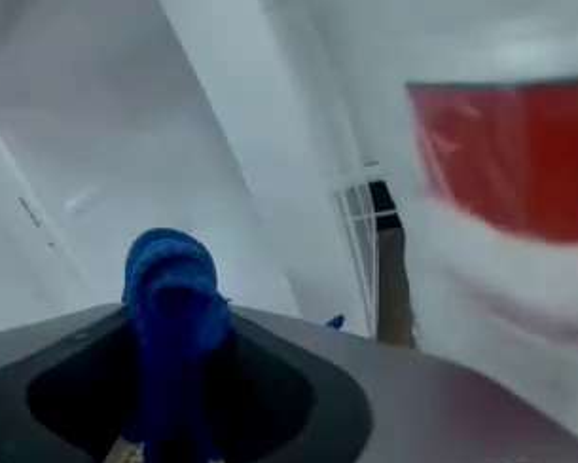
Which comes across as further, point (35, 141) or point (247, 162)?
point (35, 141)

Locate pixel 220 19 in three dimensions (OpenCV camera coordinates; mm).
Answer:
(-23, -88, 98)

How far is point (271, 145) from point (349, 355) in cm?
9.3

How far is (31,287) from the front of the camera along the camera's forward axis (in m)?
0.234

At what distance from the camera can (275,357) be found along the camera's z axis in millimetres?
78

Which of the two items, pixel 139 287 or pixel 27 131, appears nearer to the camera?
pixel 139 287

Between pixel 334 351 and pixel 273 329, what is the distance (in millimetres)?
20

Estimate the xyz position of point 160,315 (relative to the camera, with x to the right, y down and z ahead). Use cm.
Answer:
(-4.0, 3.0, 8.9)

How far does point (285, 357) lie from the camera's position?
0.077m

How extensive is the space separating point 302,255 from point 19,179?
0.275 meters

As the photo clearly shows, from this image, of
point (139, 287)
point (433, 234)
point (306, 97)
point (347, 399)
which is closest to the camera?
point (347, 399)

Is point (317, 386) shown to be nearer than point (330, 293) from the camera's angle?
Yes

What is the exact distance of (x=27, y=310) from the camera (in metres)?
0.234

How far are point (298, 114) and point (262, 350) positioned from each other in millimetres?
93

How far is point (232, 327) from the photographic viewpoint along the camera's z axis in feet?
0.299

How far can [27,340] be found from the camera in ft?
0.184

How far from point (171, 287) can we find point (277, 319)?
0.036 m

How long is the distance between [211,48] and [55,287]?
304 mm

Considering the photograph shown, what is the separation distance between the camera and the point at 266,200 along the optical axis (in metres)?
0.155

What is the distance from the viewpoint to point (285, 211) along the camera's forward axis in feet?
0.515

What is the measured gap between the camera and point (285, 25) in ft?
0.358

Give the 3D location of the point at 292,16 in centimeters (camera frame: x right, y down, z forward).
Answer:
(0.9, -10.0, 11.6)

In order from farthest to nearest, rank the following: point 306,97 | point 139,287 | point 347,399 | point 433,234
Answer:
point 433,234
point 306,97
point 139,287
point 347,399
